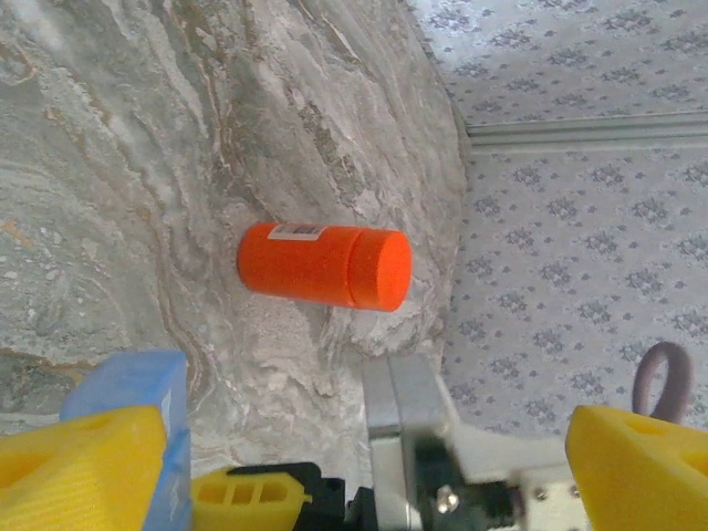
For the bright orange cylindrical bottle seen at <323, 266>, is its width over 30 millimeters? yep
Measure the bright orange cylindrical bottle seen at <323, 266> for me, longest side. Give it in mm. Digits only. 120
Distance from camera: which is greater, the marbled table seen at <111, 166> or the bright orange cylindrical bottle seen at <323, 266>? bright orange cylindrical bottle
